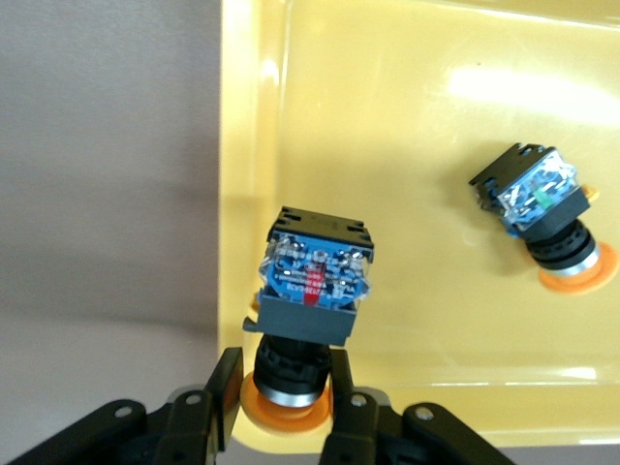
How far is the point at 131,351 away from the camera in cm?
21.5

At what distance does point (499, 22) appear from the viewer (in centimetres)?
17.3

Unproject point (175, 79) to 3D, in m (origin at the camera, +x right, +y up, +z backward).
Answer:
(-0.062, 0.069, -0.168)

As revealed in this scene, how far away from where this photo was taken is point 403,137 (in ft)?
0.615

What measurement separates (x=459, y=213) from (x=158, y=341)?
185 millimetres

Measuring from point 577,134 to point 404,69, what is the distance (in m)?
0.103

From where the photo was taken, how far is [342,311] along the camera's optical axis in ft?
0.397

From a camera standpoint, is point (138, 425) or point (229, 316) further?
point (229, 316)

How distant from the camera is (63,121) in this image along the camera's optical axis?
6.66 inches

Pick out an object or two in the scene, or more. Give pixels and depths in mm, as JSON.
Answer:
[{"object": "yellow tray", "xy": [387, 127], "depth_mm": 185}, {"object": "yellow-capped button", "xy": [312, 292], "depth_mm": 120}]

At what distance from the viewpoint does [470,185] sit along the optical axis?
0.201m

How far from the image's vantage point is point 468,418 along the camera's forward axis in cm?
23.7

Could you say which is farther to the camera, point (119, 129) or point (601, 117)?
point (601, 117)

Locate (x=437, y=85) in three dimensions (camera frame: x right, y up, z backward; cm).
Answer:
(6.0, 7.2, -18.0)

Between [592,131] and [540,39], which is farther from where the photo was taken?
[592,131]

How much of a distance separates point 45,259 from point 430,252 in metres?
0.206

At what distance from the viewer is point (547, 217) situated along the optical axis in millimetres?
179

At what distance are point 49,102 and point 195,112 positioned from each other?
2.49 inches
